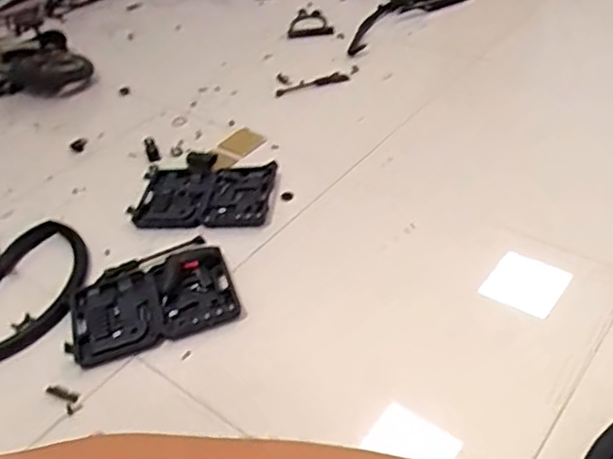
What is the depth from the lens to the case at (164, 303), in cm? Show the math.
Opposite edges: (63, 345), (234, 285)
Real size across the line of sight ≈ 42.4 cm
Size in the image = sqrt((234 - 63)^2 + (345 - 285)^2) = 181 px
Focal length ≈ 630 px
Depth = focal length * real size / size in the image = 630 * 42.4 / 181 = 147.6 cm
